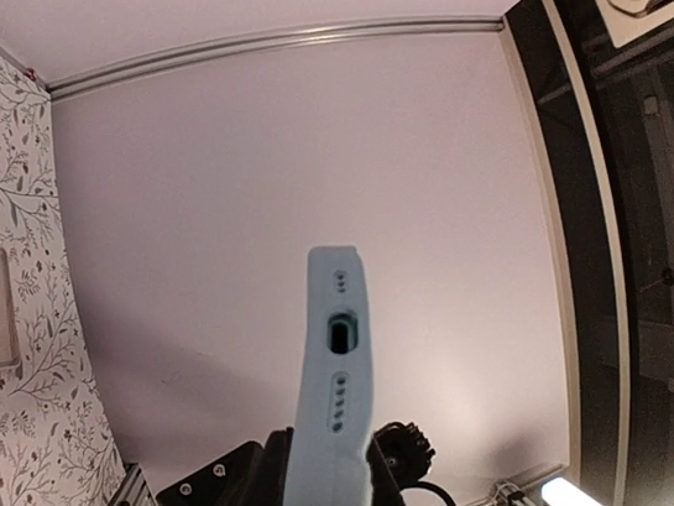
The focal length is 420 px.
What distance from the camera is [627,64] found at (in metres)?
1.687

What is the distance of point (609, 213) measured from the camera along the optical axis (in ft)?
5.931

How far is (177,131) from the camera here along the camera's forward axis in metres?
0.694

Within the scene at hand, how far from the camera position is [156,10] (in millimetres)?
527

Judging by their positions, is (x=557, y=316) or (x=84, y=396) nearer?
(x=84, y=396)

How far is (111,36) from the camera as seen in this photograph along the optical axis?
55.4 cm

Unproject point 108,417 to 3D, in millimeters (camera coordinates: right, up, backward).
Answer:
(-420, -310, -664)

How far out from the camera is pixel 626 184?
80.40 inches

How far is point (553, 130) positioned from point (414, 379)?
2.294 metres

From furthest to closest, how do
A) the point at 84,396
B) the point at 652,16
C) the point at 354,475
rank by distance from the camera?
the point at 652,16 → the point at 84,396 → the point at 354,475

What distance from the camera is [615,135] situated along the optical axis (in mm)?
2003

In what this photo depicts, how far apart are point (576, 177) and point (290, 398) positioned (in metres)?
2.352

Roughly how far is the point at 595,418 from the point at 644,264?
111.3cm

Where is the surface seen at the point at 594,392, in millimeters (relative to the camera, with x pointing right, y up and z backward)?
(1736, -952, -2390)

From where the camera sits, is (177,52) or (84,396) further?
(177,52)

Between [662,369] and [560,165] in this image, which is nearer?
[662,369]

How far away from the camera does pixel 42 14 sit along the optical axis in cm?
42.4

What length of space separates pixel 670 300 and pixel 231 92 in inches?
96.98

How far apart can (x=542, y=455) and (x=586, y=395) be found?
2097 mm

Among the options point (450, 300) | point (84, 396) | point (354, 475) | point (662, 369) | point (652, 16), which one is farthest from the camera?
point (662, 369)

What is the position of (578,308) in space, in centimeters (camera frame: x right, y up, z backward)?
(160.4, -38.1, -248.8)

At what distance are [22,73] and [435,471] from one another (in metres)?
1.062

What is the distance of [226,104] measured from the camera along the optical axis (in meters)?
0.711
